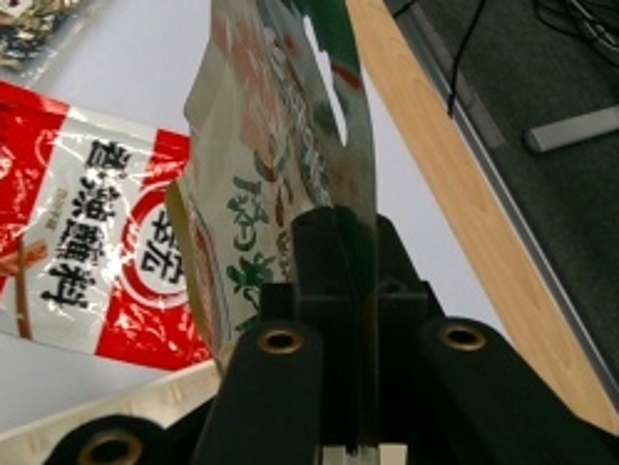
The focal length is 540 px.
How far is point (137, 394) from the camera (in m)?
0.27
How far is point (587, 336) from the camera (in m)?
1.26
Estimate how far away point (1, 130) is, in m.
0.32
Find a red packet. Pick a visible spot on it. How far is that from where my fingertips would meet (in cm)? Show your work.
Where the fingertips would meet: pixel (332, 245), depth ~ 11.2 cm
Red packet: pixel (43, 252), depth ~ 31.6 cm
Ahead = object depth - fingertip depth = 31.6 - 11.2 = 20.4 cm
Right of the fingertips ~ -15.3 cm
Down from the fingertips ~ 1.6 cm
Straight-line distance = sqrt(ahead**2 + right**2 + down**2) = sqrt(20.4**2 + (-15.3)**2 + 1.6**2) = 25.6 cm
